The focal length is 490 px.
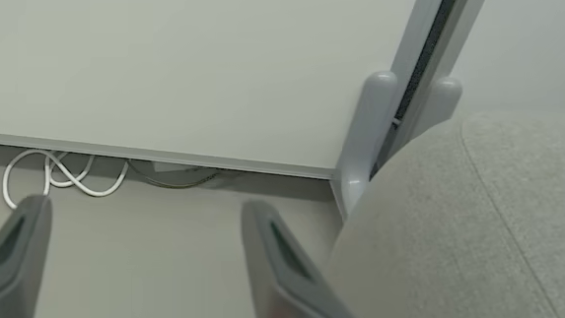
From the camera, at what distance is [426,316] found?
0.302 metres

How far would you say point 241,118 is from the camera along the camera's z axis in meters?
0.699

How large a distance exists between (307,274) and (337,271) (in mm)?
384

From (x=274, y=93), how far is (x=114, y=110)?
0.227 m

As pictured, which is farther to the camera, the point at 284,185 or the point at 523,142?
the point at 284,185

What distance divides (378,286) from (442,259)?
6.6cm

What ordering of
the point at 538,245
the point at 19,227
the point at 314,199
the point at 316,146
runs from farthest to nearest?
the point at 314,199 > the point at 316,146 > the point at 538,245 > the point at 19,227

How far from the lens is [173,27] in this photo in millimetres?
609

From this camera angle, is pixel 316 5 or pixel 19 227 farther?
pixel 316 5

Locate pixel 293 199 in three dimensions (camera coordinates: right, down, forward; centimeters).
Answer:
(1.5, 6.6, 81.7)

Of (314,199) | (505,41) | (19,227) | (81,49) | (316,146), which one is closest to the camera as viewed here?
(19,227)

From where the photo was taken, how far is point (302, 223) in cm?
77.4

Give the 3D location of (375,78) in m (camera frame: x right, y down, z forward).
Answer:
(0.113, -0.103, 0.678)

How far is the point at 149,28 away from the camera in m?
0.604

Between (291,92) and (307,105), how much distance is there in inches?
1.21

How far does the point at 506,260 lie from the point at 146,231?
508 mm

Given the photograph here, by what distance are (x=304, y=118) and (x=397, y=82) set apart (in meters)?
0.125

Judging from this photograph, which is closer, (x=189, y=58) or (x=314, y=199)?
(x=189, y=58)

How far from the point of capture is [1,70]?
24.11 inches

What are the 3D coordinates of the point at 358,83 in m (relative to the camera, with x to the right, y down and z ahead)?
(0.094, -0.099, 0.685)

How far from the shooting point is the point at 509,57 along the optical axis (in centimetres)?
68.2

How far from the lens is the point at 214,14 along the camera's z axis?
60.6 centimetres

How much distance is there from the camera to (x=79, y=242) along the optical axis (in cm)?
63.7
